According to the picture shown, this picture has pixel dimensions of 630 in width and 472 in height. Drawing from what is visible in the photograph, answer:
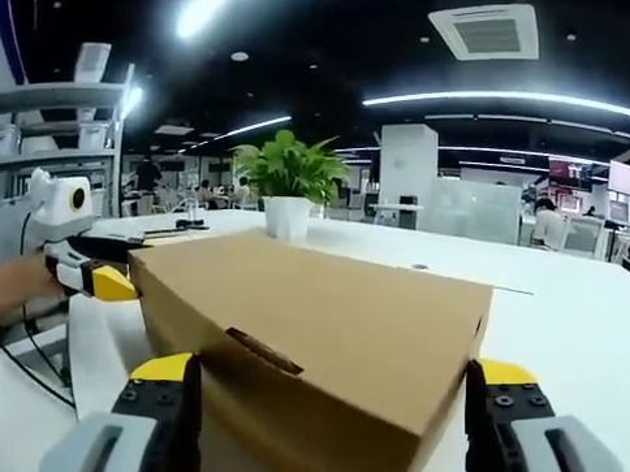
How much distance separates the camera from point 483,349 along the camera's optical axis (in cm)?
23.5

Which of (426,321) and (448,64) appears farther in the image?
(448,64)

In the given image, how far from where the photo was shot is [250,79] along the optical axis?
344.1cm

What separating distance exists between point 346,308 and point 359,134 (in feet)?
18.417

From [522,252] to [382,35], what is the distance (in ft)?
8.503

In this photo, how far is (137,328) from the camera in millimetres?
261

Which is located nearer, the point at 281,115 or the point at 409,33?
the point at 409,33

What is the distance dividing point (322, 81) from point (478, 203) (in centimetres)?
326.6

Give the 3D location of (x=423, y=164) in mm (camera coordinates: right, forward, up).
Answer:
(2137, 4985, 1421)

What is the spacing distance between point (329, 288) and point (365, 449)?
0.092m

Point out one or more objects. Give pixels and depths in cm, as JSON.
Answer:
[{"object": "potted plant", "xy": [289, 187], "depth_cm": 80.0}]

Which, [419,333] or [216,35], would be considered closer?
[419,333]

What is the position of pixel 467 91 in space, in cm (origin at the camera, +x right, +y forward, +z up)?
(214.0, 303.0, 205.3)

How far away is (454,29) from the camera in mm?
1636

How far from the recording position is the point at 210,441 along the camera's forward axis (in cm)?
12.7

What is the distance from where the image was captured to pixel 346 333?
0.102 m

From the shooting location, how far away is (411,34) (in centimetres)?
206.6

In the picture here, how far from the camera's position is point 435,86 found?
3123 millimetres
